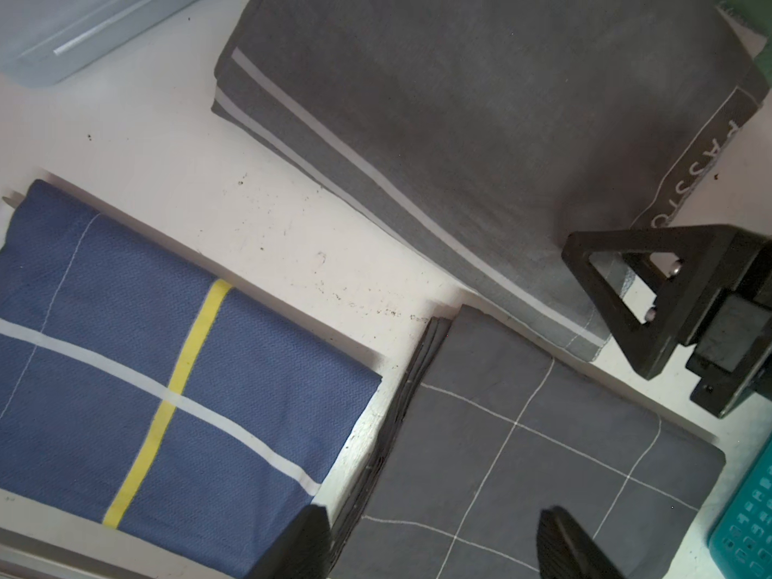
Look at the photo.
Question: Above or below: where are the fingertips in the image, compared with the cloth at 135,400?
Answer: Below.

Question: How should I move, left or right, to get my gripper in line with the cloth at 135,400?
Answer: Left.

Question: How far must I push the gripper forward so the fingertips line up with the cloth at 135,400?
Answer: 0.114 meters.

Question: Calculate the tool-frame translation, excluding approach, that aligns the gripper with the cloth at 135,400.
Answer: Left 0.179 meters, then down 0.051 meters.

